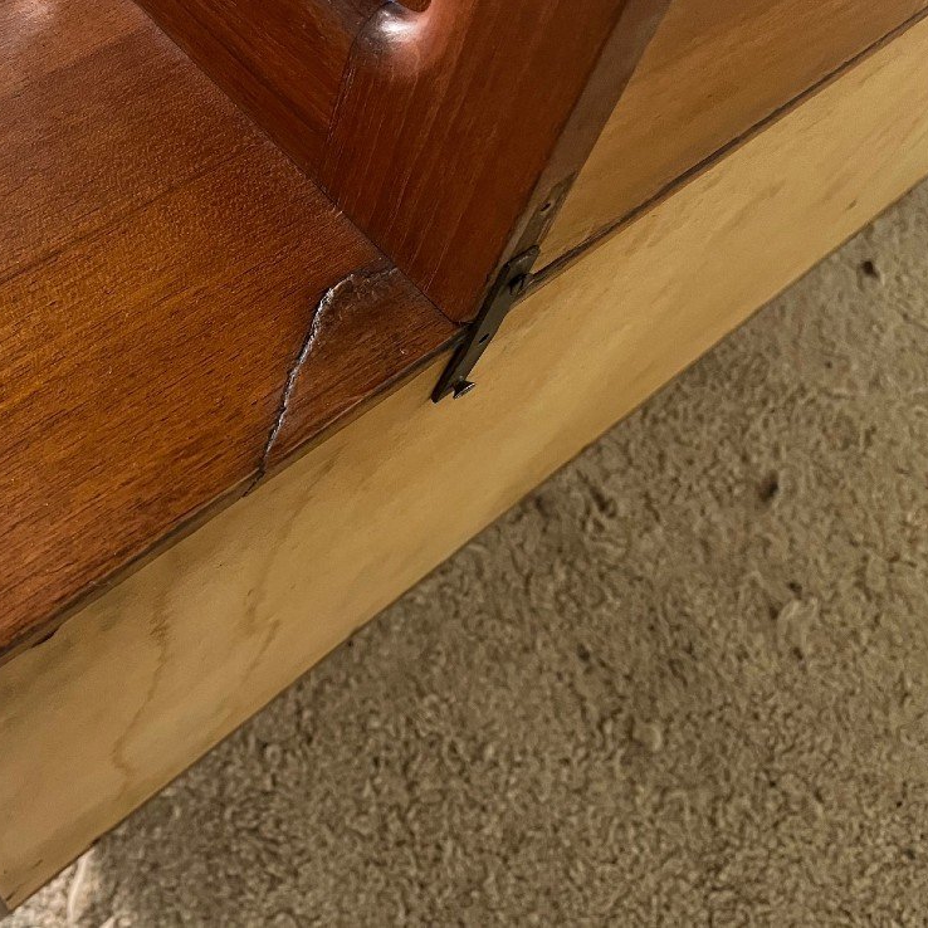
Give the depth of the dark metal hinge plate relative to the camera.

Looks like 42.6 cm.

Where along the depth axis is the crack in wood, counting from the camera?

Somewhere near 41.4 cm.

